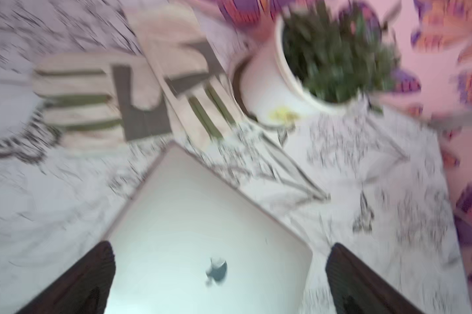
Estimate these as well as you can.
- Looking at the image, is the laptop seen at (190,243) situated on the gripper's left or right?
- left
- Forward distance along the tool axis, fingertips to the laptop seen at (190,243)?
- roughly 0.151 m
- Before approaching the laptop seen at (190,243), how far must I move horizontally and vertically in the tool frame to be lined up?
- left by 0.045 m and down by 0.189 m
